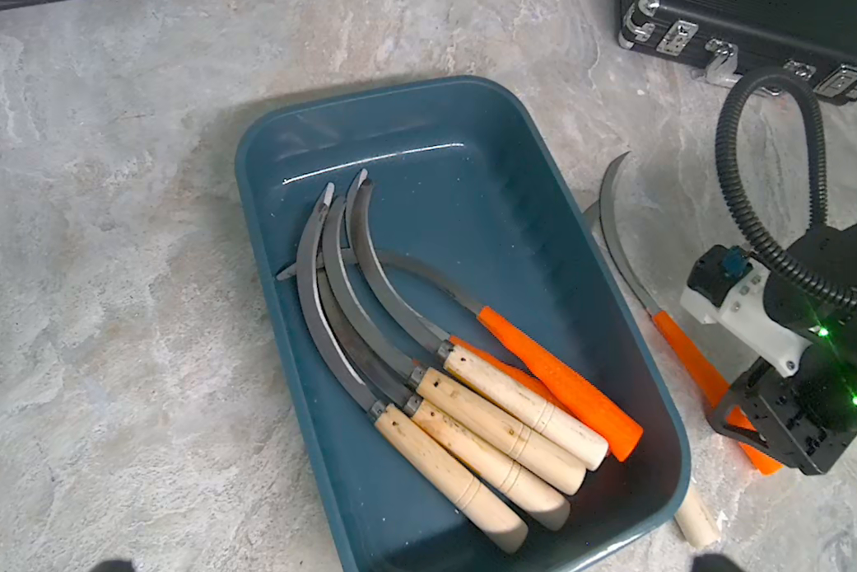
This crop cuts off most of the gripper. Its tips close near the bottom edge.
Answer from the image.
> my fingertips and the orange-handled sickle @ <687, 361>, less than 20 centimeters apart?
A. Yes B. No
B
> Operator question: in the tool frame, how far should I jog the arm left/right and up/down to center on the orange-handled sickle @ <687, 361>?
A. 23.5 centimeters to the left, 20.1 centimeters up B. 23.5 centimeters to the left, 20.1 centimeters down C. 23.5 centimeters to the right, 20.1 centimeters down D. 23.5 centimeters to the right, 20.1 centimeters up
C
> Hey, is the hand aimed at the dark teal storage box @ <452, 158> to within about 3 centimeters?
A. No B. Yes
A
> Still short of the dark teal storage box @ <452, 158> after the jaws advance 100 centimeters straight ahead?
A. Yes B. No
B
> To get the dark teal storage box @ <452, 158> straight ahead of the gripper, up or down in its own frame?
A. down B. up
A
